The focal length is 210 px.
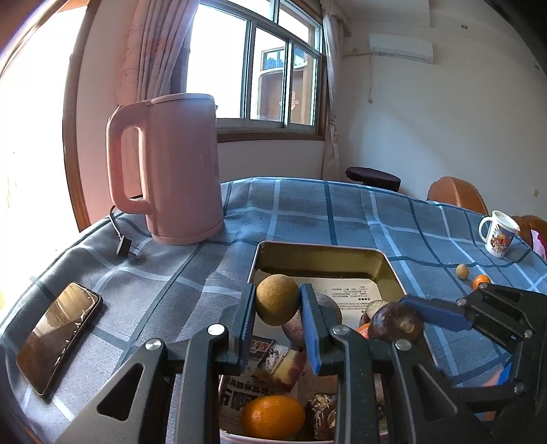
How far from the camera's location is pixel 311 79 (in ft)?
6.118

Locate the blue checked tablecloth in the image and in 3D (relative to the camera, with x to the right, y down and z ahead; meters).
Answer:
[342, 212], at (0.129, -0.045, 0.391)

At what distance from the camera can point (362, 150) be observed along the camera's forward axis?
2.321 m

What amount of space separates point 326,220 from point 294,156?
5.450ft

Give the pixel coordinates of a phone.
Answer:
[59,336]

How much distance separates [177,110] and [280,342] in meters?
0.300

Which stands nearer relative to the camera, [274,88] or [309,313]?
[309,313]

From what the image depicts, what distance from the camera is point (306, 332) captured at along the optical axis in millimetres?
90

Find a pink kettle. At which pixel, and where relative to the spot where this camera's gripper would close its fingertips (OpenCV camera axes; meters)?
(170, 167), offset (-0.146, -0.130, 0.128)

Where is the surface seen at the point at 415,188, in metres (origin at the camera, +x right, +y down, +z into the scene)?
(1.702, -0.575, 2.082)

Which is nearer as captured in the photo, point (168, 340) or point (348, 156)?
point (168, 340)

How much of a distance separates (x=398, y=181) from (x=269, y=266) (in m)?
2.126

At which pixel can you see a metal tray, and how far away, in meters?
[323,248], 0.235 meters

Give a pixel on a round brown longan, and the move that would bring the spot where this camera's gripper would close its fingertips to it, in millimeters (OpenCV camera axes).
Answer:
(277, 300), offset (1, -2, -27)

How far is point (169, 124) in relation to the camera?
229 millimetres

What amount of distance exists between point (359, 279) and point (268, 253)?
0.389 ft

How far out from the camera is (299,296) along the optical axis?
4.41 inches

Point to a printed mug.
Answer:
(500,237)

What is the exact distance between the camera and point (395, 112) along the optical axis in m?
1.860

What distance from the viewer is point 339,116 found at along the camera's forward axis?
7.519 feet

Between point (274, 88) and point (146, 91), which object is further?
point (274, 88)

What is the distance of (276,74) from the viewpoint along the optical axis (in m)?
1.434

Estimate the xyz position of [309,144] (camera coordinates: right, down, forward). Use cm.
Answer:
(35.8, -94.9, 204.2)
